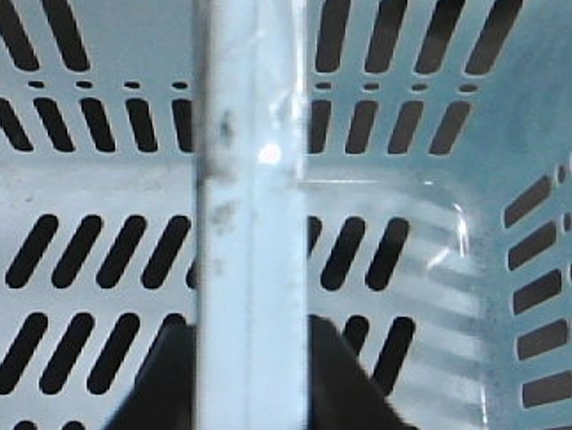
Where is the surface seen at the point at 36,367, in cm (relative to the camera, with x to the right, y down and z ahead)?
(-9.7, 5.9, 34.0)

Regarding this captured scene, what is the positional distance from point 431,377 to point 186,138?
13.2cm

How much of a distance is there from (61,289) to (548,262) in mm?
185

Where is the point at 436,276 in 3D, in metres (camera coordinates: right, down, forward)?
(0.059, 0.024, 0.352)

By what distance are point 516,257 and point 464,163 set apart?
0.041 meters

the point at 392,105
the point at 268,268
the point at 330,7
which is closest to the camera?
the point at 268,268

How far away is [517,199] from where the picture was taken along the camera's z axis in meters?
0.329

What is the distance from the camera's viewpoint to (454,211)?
0.360 meters

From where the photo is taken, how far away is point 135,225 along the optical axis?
0.361 m

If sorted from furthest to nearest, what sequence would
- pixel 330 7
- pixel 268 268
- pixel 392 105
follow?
pixel 392 105 → pixel 330 7 → pixel 268 268

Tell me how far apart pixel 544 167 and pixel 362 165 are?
7.9 cm

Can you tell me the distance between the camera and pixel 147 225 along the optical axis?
0.358 m

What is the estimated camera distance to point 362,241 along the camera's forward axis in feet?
1.170

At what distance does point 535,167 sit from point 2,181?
0.210 m

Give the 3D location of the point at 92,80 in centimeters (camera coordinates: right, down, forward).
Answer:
(-6.6, -4.6, 29.3)

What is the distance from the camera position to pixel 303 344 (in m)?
0.094

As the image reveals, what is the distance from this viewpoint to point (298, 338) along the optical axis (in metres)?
0.094

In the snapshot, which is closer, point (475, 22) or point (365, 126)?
point (475, 22)

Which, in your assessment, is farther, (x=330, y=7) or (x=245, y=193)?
(x=330, y=7)

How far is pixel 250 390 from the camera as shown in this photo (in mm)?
92

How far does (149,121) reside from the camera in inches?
13.22

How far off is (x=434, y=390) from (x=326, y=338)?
242mm

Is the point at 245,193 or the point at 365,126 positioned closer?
the point at 245,193
